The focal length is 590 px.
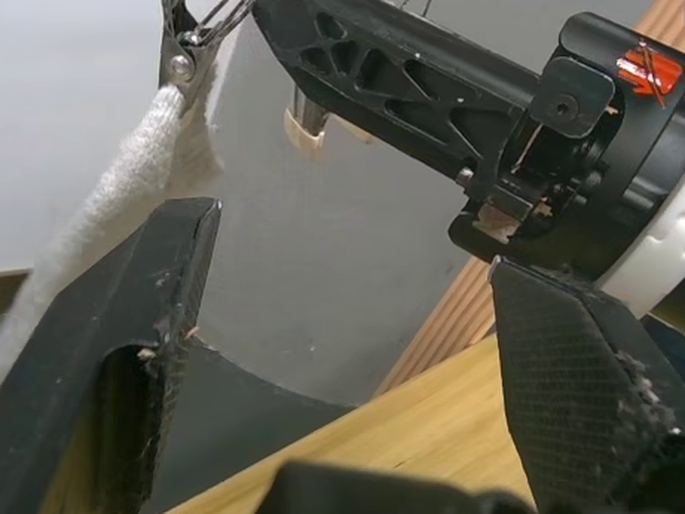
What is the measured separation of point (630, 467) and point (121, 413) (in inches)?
2.23

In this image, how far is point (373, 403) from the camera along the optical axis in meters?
0.47

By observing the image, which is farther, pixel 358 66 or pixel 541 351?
pixel 358 66

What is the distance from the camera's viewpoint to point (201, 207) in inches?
3.38

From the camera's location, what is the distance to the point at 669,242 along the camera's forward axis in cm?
10.9

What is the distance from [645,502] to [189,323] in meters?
0.06

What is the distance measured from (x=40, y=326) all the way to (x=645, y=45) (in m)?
0.11

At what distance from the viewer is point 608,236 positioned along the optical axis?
0.12 metres

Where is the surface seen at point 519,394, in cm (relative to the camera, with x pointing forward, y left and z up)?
(9.3, -2.7, -2.1)

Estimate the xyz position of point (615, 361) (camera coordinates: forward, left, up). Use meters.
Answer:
(0.071, -0.032, -0.012)

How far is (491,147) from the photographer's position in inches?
4.68

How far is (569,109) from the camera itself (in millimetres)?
107

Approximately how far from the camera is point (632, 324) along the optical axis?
0.08m

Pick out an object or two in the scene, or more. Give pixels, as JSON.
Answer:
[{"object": "clip", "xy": [182, 39]}]

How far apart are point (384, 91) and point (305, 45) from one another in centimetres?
2.1

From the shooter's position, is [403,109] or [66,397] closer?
[66,397]

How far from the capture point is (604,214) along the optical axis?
11.5 cm

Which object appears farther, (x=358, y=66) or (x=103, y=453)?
(x=358, y=66)
